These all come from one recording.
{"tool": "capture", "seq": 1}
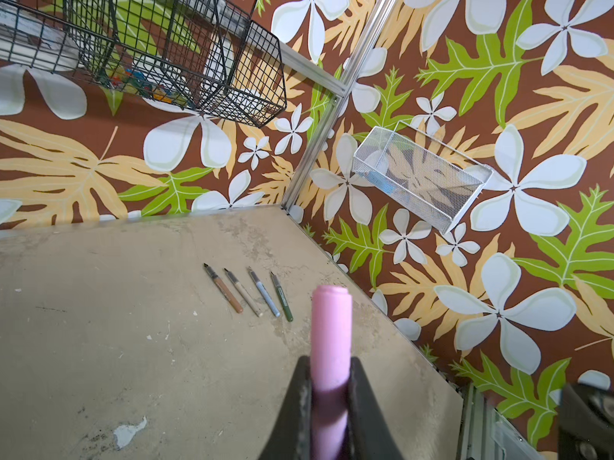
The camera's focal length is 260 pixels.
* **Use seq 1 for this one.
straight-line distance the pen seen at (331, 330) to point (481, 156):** 25 in
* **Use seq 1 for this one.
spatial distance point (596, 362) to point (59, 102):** 40 in
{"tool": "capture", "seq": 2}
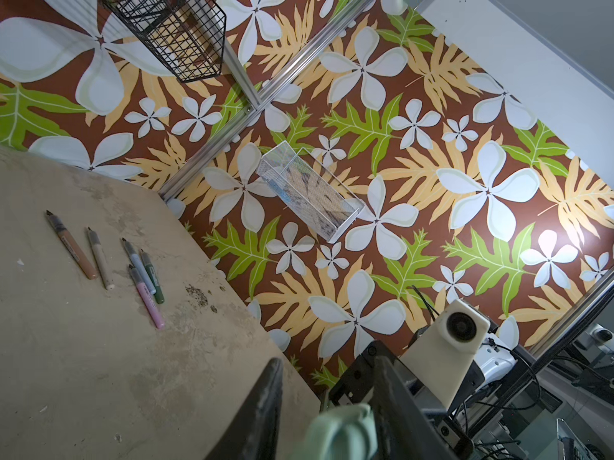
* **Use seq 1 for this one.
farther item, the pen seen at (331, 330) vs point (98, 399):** Point (98, 399)
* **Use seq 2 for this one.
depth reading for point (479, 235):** 27 in
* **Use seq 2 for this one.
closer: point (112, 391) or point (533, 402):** Point (112, 391)
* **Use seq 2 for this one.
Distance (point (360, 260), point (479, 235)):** 13 in
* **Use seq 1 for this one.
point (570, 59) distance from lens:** 18 in
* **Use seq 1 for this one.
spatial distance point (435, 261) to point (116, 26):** 28 in
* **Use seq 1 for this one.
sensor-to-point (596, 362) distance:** 19 in
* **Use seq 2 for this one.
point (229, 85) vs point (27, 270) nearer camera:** Point (27, 270)
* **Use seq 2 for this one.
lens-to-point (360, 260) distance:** 29 in
